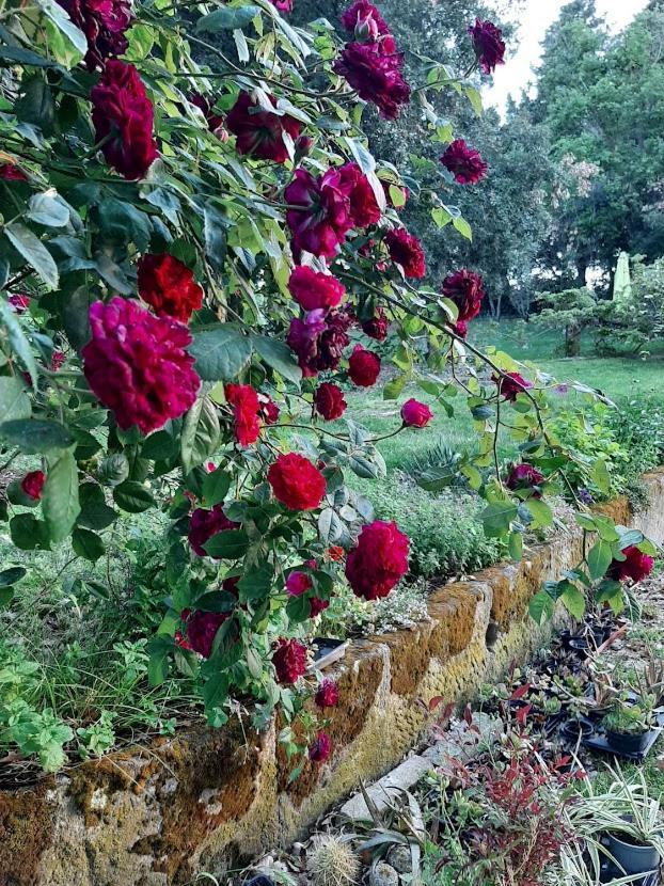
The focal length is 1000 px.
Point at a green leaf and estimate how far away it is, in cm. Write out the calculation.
Pixel: (61, 496)
Edges: (58, 540), (64, 453)
Size in the image = sqrt((64 - 58)^2 + (540 - 453)^2) = 87 px
Physical size ≈ 6.5 cm
Distance from the camera = focal length * physical size / size in the image = 1000 * 6.5 / 87 = 74.7 cm
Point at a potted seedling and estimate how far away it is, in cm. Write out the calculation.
Pixel: (629, 725)
Edges: (618, 753), (642, 696)
Size in the image = sqrt((642 - 618)^2 + (753 - 696)^2) = 62 px
Physical size ≈ 14.2 cm
Distance from the camera = focal length * physical size / size in the image = 1000 * 14.2 / 62 = 229.0 cm
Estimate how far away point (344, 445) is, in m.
1.337
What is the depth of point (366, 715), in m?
2.065
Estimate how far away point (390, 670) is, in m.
2.131
